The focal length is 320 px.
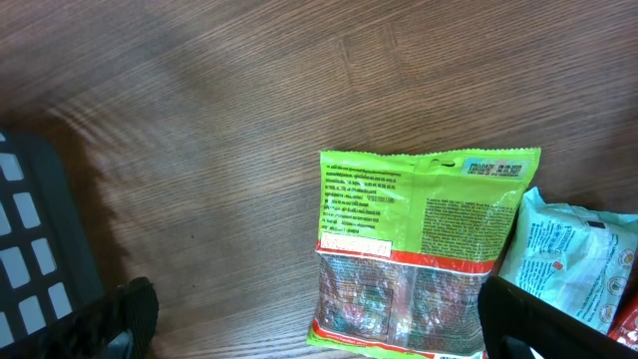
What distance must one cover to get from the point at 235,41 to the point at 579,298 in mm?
303

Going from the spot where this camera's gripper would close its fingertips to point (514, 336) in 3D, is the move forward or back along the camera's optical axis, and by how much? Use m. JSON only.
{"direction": "back", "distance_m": 0.017}

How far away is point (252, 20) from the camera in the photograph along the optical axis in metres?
0.248

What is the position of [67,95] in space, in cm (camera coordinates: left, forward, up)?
(22.0, 27.8, 7.4)

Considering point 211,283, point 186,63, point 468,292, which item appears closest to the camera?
point 468,292

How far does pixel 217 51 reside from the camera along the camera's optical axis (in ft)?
0.836

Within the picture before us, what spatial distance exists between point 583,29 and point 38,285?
16.61 inches

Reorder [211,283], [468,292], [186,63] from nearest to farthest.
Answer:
[468,292]
[186,63]
[211,283]

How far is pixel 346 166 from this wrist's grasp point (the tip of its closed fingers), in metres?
0.140

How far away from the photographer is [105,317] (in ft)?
0.242

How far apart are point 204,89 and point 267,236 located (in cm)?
13.0

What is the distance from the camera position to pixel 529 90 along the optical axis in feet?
0.745

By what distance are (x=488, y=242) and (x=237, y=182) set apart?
7.54 inches

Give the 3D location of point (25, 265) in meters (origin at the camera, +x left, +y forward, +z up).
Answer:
(0.206, 0.224, -0.060)

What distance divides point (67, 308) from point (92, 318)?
243mm

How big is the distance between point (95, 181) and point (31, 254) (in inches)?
2.95

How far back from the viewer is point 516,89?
228 millimetres

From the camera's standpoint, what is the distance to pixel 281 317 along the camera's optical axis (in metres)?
0.275

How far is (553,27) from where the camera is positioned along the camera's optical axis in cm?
22.0

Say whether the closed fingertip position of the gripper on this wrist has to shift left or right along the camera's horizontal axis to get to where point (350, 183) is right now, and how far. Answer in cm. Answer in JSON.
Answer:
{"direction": "right", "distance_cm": 2.2}

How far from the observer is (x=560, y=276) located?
0.210 m

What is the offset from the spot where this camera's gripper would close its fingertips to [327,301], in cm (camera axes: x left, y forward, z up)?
(-0.6, 14.6, -5.7)

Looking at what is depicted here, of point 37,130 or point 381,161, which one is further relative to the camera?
point 37,130

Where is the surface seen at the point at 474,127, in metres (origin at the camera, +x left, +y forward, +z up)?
(-0.112, 0.235, 0.039)

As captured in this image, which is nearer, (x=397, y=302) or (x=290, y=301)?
(x=397, y=302)

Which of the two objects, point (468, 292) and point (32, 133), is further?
point (32, 133)

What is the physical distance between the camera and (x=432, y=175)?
218 mm
